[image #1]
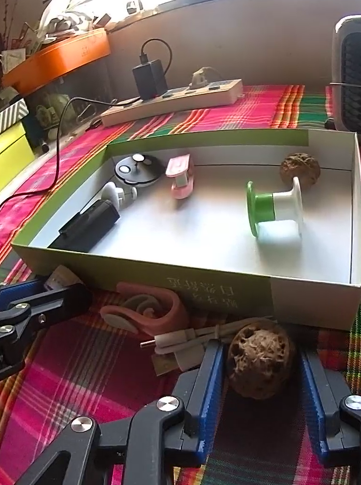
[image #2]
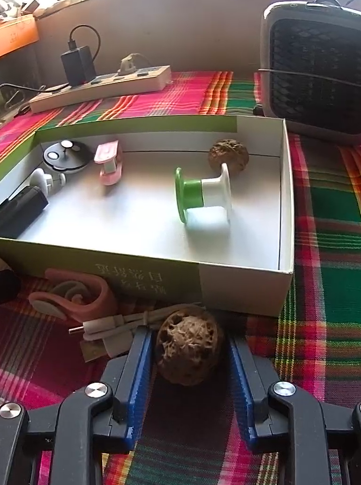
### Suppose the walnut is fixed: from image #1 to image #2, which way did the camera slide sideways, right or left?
right

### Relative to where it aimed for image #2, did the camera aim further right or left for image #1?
left

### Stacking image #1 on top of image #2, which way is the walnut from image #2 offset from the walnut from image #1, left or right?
left

